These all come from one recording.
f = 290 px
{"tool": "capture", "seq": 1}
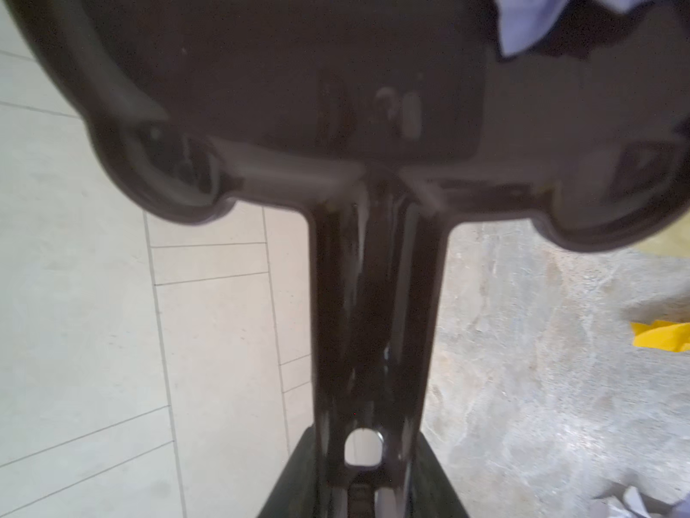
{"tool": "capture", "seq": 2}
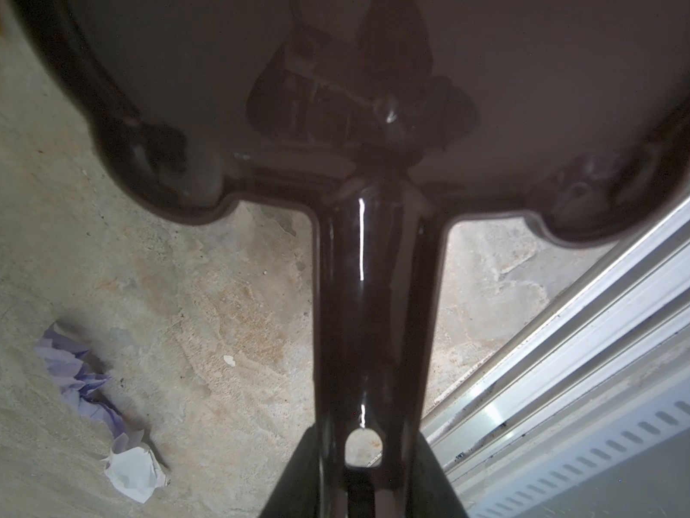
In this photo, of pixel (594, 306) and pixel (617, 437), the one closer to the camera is pixel (594, 306).
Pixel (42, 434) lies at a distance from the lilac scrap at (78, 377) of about 5.2 in.
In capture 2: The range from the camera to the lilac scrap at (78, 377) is 6.9 in.
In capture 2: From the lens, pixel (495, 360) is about 6.3 in away.
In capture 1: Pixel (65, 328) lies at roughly 10.5 in from the camera.
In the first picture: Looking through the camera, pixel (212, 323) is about 13.6 in away.
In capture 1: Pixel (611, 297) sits 10.2 in from the camera.
